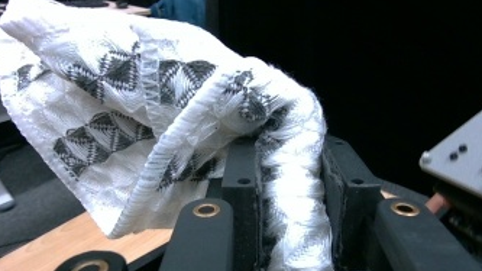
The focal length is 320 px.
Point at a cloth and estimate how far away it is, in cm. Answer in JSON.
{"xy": [130, 96], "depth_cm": 9.6}
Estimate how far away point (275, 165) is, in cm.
9.7
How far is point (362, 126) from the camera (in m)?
1.108
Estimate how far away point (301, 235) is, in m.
0.084
